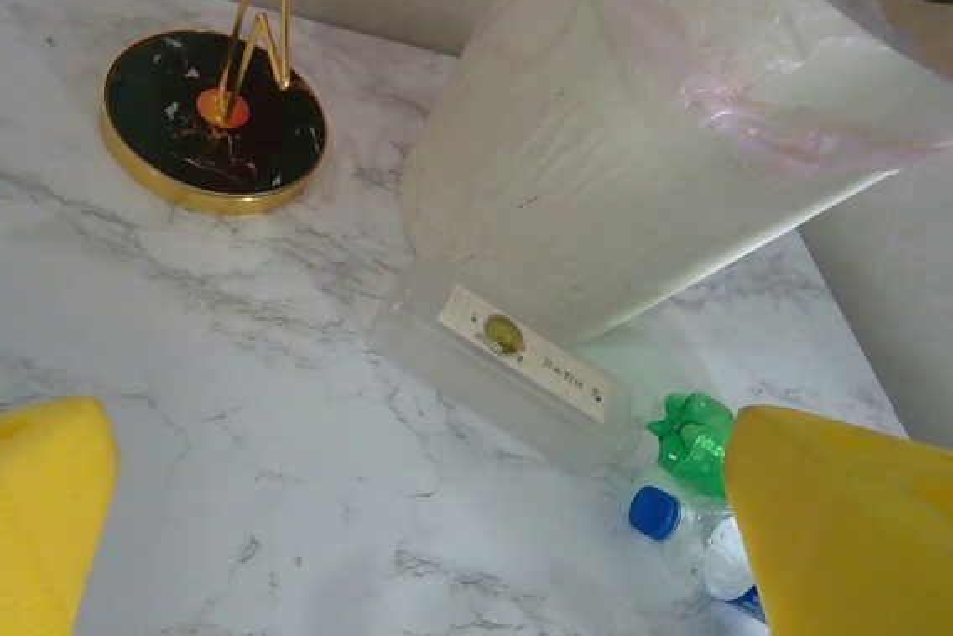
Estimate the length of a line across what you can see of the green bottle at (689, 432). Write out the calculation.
Real size ≈ 6.1 cm
Edge pixels: (684, 482), (693, 393)
Size in the image = √((693 - 684)² + (482 - 393)²) = 89 px
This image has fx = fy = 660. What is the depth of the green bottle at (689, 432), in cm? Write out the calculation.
Depth = focal length × real size / size in the image = 660 × 6.1 / 89 = 45.2 cm
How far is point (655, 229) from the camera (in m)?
0.353
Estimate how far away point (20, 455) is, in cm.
7.5
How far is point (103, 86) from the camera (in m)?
0.450
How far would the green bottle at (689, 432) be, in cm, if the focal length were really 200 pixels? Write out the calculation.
Depth = focal length × real size / size in the image = 200 × 6.1 / 89 = 13.7 cm
